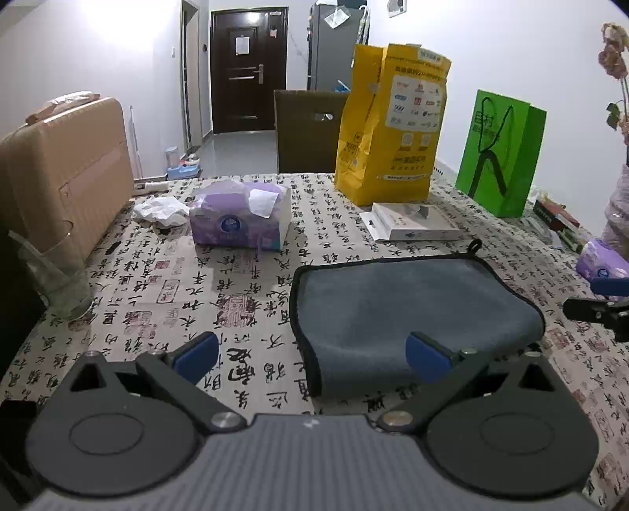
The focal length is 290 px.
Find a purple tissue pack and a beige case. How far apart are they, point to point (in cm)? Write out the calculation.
Purple tissue pack: pixel (230, 213), depth ≈ 37.2 cm
Beige case: pixel (83, 176), depth ≈ 32.8 cm
Difference in the image plane ≈ 24.6 cm
Depth difference = 37.2 - 32.8 = 4.4 cm
Distance = √(difference in the image plane² + depth difference²) = √(24.6² + 4.4²) = 25.0 cm
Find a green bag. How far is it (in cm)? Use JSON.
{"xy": [499, 162], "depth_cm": 51.9}
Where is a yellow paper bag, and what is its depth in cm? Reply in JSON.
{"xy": [396, 102], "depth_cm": 41.0}
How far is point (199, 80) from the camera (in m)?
3.29
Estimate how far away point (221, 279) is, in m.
0.35
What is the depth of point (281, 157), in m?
1.13
